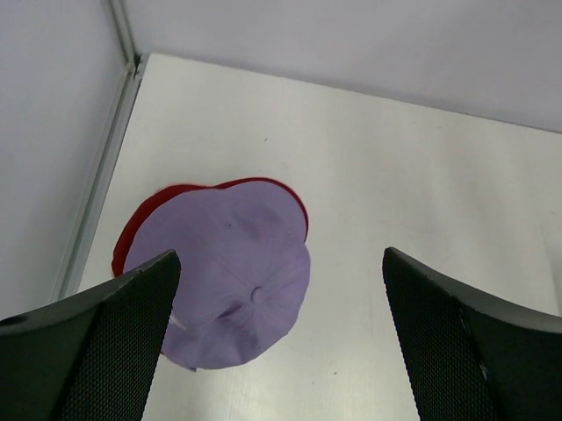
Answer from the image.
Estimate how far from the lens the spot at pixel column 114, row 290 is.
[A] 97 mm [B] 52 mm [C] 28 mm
[A] 97 mm
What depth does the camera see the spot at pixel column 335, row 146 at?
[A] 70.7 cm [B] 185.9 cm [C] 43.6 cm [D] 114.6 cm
[A] 70.7 cm
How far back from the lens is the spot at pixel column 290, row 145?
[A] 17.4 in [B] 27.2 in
[B] 27.2 in
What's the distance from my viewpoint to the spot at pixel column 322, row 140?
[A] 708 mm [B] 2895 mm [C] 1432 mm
[A] 708 mm
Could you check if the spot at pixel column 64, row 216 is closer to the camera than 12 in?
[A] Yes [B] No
[B] No
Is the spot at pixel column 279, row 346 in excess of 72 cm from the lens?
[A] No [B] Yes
[A] No
